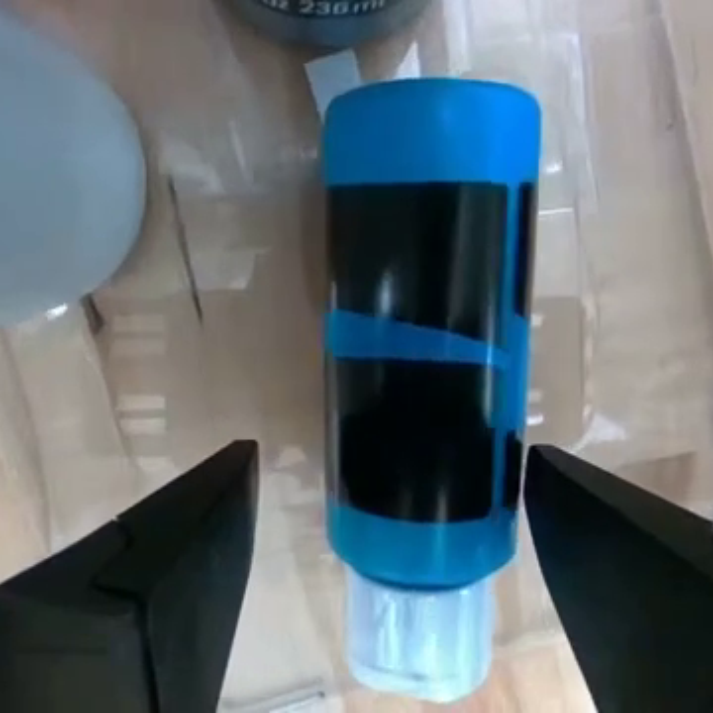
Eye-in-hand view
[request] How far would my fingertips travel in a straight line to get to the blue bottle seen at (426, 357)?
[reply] 2.7 cm
